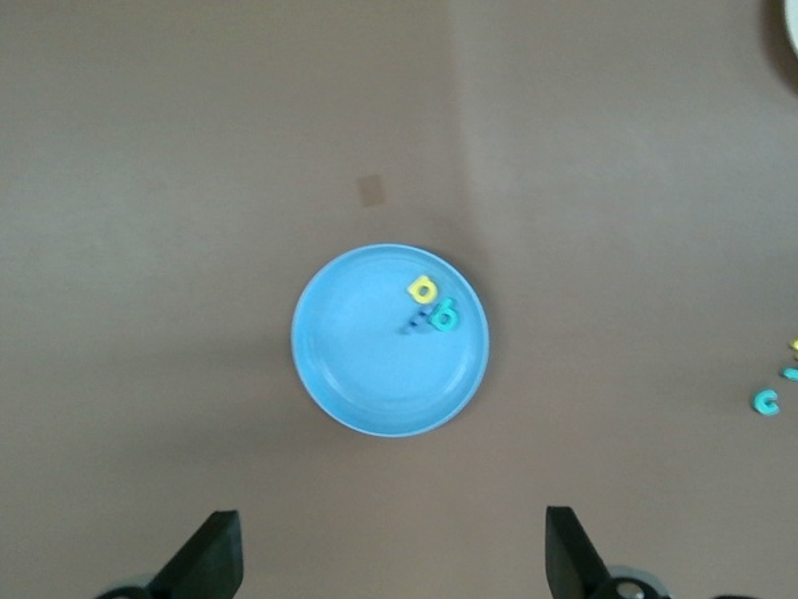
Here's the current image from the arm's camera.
Moving straight along its axis, the tool tip reaches the level of the blue plate seen at <393, 377> after 38 cm.
Relative to the jaws, the side-to-side position of the blue plate seen at <393, 377> is 3 cm left.
